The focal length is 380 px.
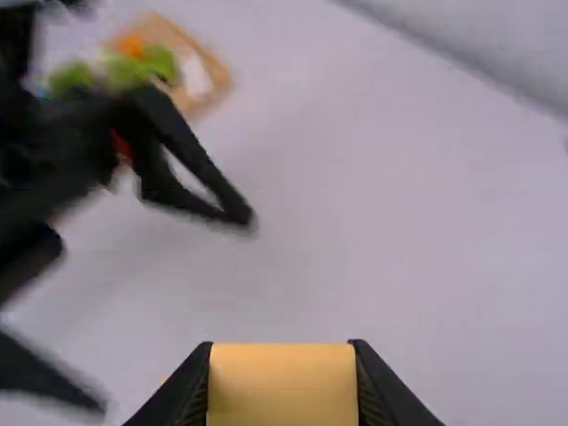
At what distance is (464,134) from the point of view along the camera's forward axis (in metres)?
0.36

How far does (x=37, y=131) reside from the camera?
0.15 m

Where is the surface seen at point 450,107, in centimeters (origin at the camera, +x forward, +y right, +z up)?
(38.5, 17.0, 10.7)

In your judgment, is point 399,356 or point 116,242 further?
point 116,242

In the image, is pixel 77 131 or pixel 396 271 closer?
pixel 77 131

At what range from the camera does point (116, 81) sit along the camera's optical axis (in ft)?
1.74

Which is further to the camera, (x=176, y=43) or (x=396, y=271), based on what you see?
(x=176, y=43)

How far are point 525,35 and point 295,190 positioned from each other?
257mm

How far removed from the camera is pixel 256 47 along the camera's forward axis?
0.53 m

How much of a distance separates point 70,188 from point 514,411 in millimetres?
301

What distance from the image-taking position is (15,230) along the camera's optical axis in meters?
0.15

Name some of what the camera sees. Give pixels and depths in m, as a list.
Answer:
- yellow block (283, 397): 0.079 m

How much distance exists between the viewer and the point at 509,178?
0.33m

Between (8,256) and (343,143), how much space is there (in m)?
0.32

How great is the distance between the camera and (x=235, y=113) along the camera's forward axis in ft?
1.54

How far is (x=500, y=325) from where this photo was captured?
0.900 ft

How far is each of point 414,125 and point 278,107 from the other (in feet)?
0.52

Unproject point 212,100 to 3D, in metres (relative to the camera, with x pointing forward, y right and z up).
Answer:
(0.488, -0.092, 0.145)
